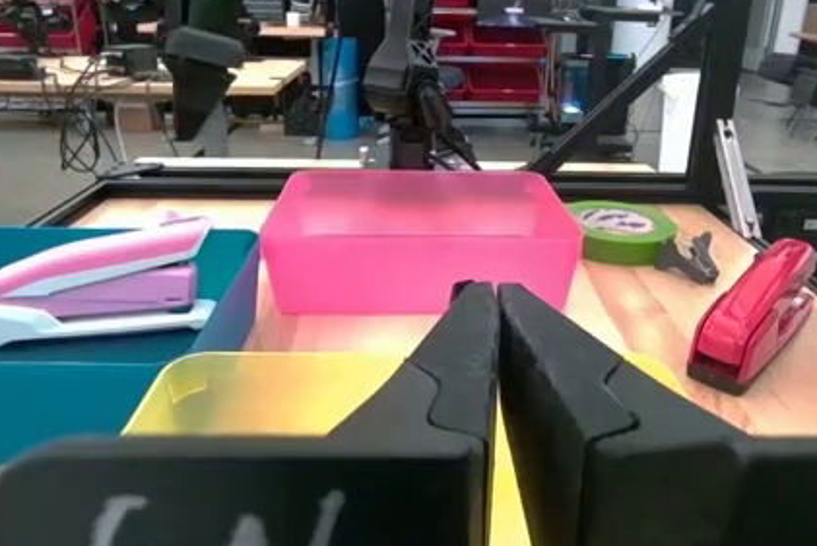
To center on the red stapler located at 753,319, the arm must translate right.
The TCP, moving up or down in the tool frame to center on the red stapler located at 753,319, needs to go 15.6 centimeters down.
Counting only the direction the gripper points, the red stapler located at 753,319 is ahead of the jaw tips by 26.8 centimeters.
